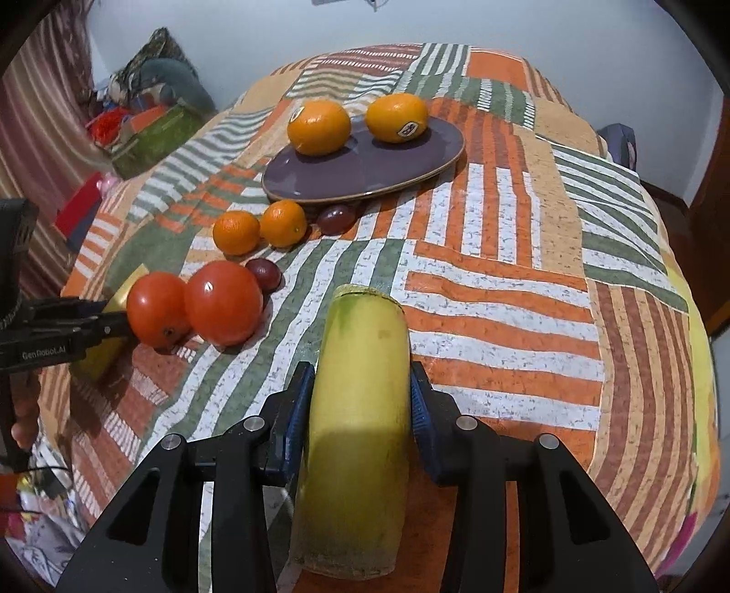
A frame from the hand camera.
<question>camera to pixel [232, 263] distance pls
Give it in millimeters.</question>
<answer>142</answer>
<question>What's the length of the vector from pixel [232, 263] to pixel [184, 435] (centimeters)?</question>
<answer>9.6</answer>
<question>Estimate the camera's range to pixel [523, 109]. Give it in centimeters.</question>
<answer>27.8</answer>
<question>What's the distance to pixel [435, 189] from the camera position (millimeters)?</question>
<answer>189</answer>
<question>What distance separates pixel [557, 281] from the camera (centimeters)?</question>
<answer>13.8</answer>
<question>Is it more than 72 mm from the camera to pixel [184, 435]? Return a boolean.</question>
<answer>true</answer>
